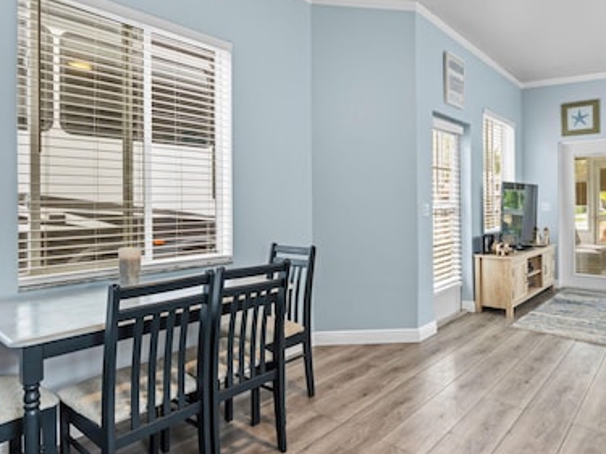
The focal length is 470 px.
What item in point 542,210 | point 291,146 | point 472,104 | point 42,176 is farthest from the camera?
point 542,210

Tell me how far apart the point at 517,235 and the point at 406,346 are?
236cm

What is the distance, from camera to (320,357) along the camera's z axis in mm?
3494

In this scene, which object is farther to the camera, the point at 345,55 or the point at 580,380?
the point at 345,55

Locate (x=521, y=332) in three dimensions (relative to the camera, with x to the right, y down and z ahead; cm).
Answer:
(196, 94, 405)

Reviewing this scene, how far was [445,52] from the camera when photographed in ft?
13.7

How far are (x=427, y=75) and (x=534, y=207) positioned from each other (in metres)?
2.64

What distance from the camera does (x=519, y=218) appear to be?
5.17 m

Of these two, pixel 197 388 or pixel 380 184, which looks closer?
pixel 197 388

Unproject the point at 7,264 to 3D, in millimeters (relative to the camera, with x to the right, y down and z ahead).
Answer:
(-1300, 161, 2177)

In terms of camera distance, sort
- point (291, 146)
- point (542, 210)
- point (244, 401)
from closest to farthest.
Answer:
point (244, 401)
point (291, 146)
point (542, 210)

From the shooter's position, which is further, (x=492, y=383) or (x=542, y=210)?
(x=542, y=210)

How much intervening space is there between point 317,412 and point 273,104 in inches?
81.5

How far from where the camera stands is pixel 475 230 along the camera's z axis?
4.84 metres

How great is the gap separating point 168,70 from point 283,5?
115cm

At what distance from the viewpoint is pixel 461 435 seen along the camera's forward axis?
2329 mm

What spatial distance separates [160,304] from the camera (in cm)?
172

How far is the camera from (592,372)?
10.1ft

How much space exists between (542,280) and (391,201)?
9.26 feet

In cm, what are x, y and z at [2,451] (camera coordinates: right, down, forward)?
(-130, 97, 216)

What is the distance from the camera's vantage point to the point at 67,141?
2.38 m

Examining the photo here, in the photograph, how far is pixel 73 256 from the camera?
2.42 meters

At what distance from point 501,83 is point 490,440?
457 centimetres
